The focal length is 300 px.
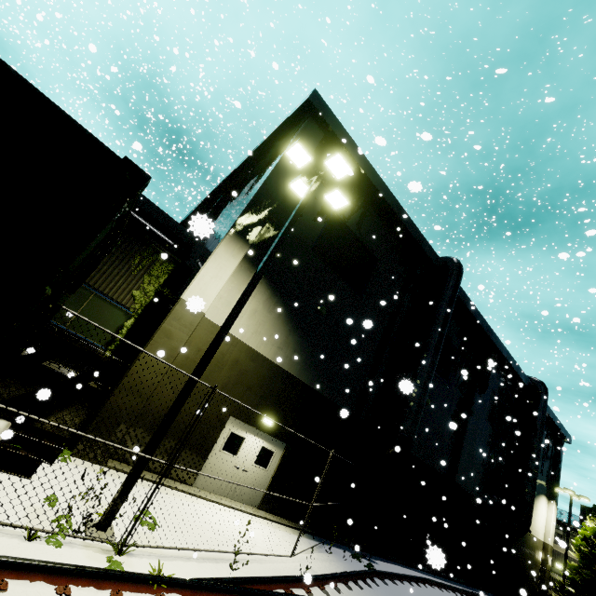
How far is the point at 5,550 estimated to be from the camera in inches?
153

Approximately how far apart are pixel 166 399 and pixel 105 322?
11.5 feet

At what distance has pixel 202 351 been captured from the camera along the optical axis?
34.5ft

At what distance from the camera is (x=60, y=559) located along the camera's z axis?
4.19m

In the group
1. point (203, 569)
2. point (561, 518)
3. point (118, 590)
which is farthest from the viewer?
point (561, 518)

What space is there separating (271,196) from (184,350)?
684 centimetres

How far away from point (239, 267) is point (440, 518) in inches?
762

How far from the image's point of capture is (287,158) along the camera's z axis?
12.5 meters

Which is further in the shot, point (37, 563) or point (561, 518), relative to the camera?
point (561, 518)

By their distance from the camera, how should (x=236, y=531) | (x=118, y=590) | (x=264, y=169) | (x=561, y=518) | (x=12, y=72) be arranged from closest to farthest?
1. (x=12, y=72)
2. (x=118, y=590)
3. (x=236, y=531)
4. (x=264, y=169)
5. (x=561, y=518)

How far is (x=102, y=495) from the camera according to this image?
6.79 meters

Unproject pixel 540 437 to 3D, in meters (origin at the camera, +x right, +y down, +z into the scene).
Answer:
(19.55, 11.22, 24.02)

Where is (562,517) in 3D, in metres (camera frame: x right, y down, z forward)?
(29.07, 24.15, 32.81)

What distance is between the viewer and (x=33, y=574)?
3.67 m

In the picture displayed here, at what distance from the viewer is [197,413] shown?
678cm

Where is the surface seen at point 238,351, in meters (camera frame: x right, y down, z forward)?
(-2.25, 2.03, 11.32)

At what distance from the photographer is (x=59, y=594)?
3.64 m

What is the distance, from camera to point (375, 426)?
15.5m

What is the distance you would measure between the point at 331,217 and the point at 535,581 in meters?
37.0

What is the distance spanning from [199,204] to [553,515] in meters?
43.8

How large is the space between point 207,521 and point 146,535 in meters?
2.57

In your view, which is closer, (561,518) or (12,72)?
(12,72)

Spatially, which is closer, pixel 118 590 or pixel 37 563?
pixel 37 563
